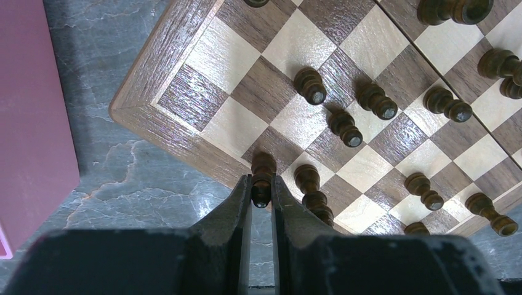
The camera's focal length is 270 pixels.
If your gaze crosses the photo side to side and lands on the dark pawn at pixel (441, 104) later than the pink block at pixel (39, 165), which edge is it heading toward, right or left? Right.
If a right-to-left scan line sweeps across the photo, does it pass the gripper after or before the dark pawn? After.
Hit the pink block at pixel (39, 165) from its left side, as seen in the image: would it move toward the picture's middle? Yes.
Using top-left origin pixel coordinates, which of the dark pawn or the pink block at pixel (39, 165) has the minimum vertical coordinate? The dark pawn.
